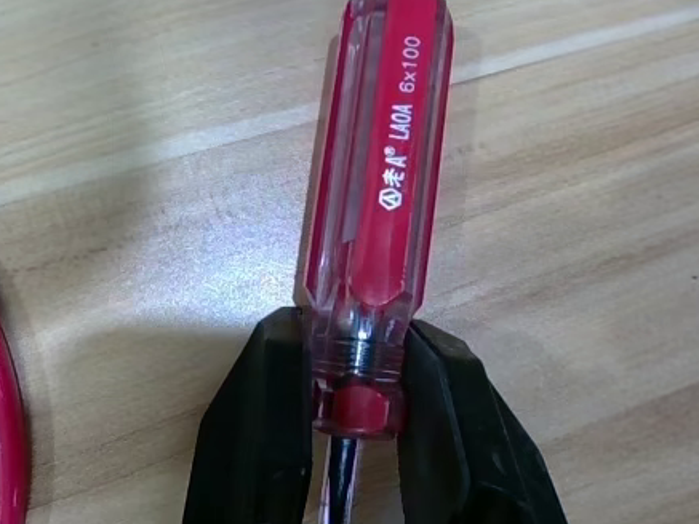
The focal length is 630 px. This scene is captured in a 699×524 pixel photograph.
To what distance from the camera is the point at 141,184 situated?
124 mm

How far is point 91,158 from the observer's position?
12.3cm

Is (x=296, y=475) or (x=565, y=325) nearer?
(x=296, y=475)

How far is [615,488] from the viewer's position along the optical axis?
0.134 m

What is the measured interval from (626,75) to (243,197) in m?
0.089

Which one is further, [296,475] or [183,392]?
[183,392]

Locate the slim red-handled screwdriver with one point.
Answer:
[376,158]

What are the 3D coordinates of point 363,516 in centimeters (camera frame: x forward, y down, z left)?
(12.1, 5.0, -0.3)

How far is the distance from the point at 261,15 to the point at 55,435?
9.4cm

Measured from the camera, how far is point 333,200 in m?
0.111

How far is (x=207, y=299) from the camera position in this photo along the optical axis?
4.84 inches

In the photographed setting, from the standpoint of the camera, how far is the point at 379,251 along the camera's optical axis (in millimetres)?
108

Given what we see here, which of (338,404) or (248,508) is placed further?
(338,404)

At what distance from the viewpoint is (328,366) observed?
0.108 m

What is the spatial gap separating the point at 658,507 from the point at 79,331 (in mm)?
126

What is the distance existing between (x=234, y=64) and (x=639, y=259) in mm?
98

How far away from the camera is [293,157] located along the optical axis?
0.423 feet

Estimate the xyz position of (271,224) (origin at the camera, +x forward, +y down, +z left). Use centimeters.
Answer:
(12.6, -0.7, 1.6)
